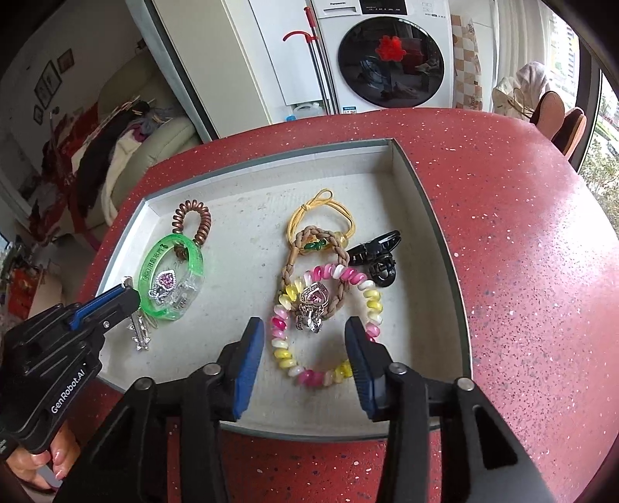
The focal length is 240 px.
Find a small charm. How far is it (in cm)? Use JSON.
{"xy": [314, 297], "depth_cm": 14.1}
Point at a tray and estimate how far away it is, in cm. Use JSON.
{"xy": [252, 198], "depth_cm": 22.5}
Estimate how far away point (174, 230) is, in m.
0.20
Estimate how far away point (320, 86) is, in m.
0.75
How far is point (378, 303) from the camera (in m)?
0.12
